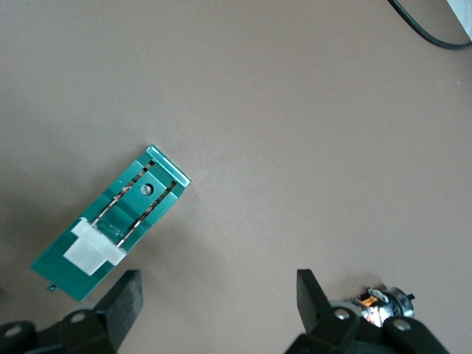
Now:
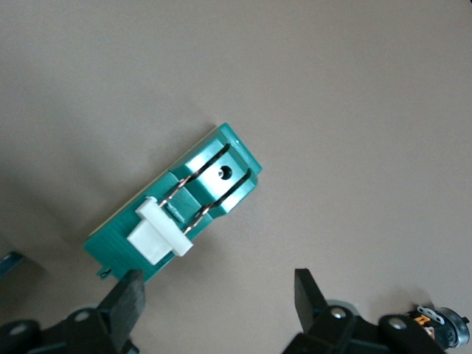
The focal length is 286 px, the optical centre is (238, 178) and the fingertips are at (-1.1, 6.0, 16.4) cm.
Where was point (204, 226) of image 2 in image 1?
[138, 236]
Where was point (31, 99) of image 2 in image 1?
out of view
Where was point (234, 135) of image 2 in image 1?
[160, 154]
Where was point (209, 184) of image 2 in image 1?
[134, 201]
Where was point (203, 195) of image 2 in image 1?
[131, 211]
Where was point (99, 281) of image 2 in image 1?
[49, 294]
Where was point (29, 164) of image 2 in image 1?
out of view
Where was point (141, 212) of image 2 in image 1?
[75, 232]
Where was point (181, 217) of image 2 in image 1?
[118, 230]
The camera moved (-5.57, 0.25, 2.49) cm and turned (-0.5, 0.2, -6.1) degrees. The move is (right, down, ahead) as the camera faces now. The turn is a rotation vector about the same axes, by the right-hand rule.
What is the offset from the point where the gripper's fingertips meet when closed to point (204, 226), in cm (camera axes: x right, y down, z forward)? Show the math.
Match in image 1: (138, 236)
Lens distortion: small
Corrected for the turn = (138, 236) rotated by (0.5, -0.2, 6.1) degrees = (132, 222)
Disparity in x = 132 - 204 = -72 px
Pixels from centre = 132 - 238 = -106 px
Depth = (focal length * move right - pixels from centre * move ahead) / disparity = (286 * (-5.57) - (-106) * 2.49) / (-72) = (-1593.02 - (-263.94)) / (-72) = -1329.08 / (-72) = 18.5 cm
Right of the camera = (x - centre x) * depth / focal length = (204 - 238) * 18.5 / 286 = -2.2 cm
Down from the camera = (y - centre y) * depth / focal length = (226 - 178) * 18.5 / 286 = 3.1 cm
From the fingertips = (right, down, depth) - fingertips = (-2.2, 3.1, 18.5) - (-1.1, 6.0, 16.4) = (-1.1, -2.9, 2.1) cm
Would the fingertips close on that exact spot? no
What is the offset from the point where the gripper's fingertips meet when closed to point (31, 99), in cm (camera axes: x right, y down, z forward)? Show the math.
Match in image 1: out of view, so can't triangulate
Estimated depth: about 17.7 cm
Right of the camera: about -13.0 cm
Down from the camera: about -4.9 cm
From the fingertips = (right, down, depth) - fingertips = (-13.0, -4.9, 17.7) - (-1.1, 6.0, 16.4) = (-11.9, -10.9, 1.3) cm
Would the fingertips close on that exact spot? no
